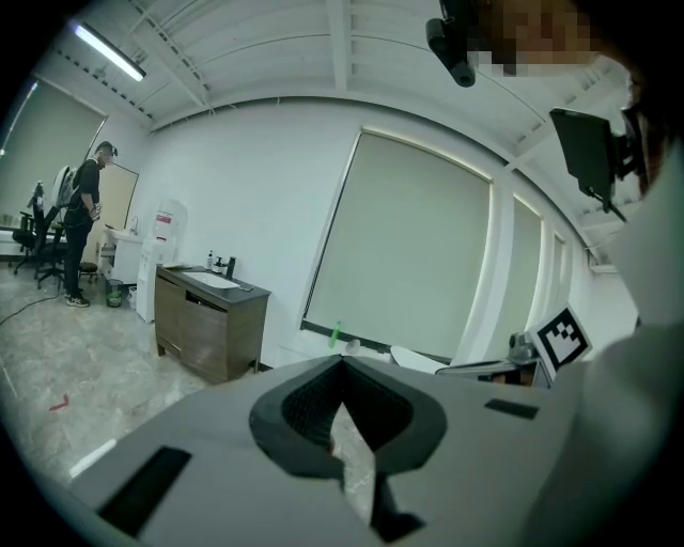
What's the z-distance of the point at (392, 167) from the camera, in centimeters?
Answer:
approximately 137.5 centimeters
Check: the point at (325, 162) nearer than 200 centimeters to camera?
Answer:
yes
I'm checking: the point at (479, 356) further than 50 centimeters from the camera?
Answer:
yes
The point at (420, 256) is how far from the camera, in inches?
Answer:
approximately 54.2 inches
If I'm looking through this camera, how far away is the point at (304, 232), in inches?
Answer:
approximately 48.1 inches
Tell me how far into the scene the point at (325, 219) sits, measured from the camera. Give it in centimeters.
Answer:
approximately 121.7 centimeters
